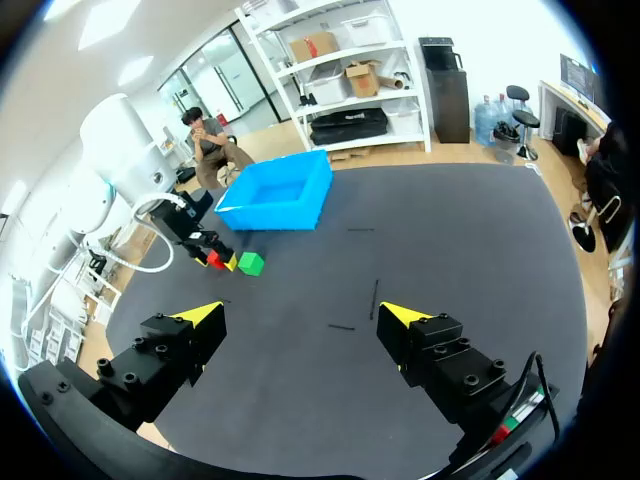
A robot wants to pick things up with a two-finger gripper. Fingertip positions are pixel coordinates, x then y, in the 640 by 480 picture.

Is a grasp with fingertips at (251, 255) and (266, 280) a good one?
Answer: No

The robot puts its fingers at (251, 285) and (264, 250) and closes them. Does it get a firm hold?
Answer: Yes

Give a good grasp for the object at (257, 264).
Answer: [[247, 282], [262, 253]]

